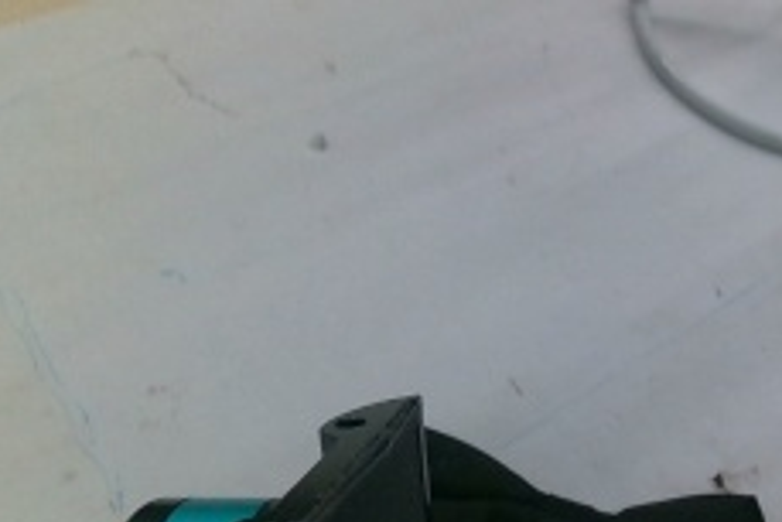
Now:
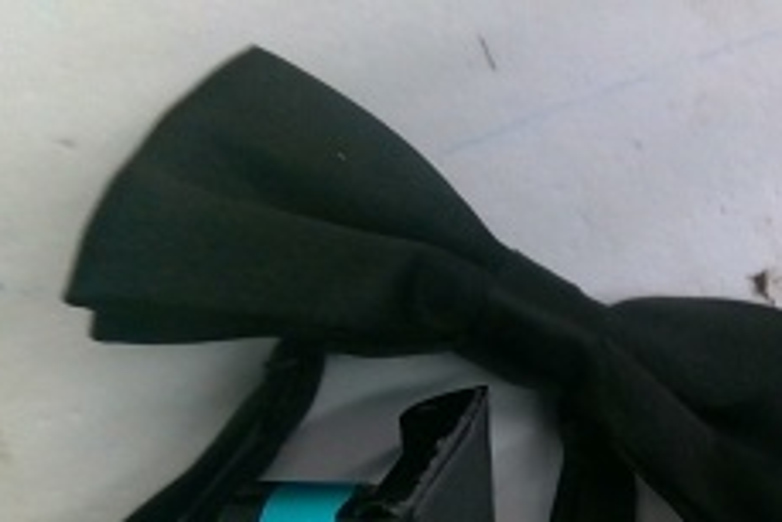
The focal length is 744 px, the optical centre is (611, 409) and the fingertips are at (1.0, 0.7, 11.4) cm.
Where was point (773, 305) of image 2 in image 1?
[728, 492]
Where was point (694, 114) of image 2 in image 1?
[649, 389]
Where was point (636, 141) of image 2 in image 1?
[616, 414]
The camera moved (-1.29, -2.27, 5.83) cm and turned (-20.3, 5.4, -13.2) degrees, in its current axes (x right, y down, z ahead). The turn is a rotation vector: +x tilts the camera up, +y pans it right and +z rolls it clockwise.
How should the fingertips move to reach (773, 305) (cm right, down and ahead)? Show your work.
In image 1: (728, 492)
Lens distortion: small
Without the rotation = (728, 492) rotated by (20.3, -5.4, 13.2) degrees = (667, 244)
Parallax in x = 667 - 773 = -106 px
Pixels from centre = 667 - 611 = 56 px
Depth = (focal length * move right - pixels from centre * move ahead) / parallax = (744 * (-1.29) - 56 * 5.83) / (-106) = (-959.76 - 326.48) / (-106) = -1286.24 / (-106) = 12.1 cm
Right of the camera = (x - centre x) * depth / focal length = (773 - 611) * 12.1 / 744 = 2.6 cm
Down from the camera = (y - centre y) * depth / focal length = (305 - 409) * 12.1 / 744 = -1.7 cm
From the fingertips = (right, down, depth) - fingertips = (2.6, -1.7, 12.1) - (1.0, 0.7, 11.4) = (1.6, -2.4, 0.7) cm
Would the fingertips close on that exact spot? no
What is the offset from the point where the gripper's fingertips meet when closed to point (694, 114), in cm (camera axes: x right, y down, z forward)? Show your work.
In image 1: (649, 389)
Lens distortion: small
Without the rotation = (649, 389) rotated by (20.3, -5.4, 13.2) degrees = (615, 115)
Parallax in x = 615 - 694 = -79 px
Pixels from centre = 615 - 611 = 4 px
Depth = (focal length * move right - pixels from centre * move ahead) / parallax = (744 * (-1.29) - 4 * 5.83) / (-79) = (-959.76 - 23.32) / (-79) = -983.08 / (-79) = 12.4 cm
Right of the camera = (x - centre x) * depth / focal length = (694 - 611) * 12.4 / 744 = 1.4 cm
Down from the camera = (y - centre y) * depth / focal length = (114 - 409) * 12.4 / 744 = -4.9 cm
From the fingertips = (right, down, depth) - fingertips = (1.4, -4.9, 12.4) - (1.0, 0.7, 11.4) = (0.4, -5.6, 1.0) cm
Would the fingertips close on that exact spot? no
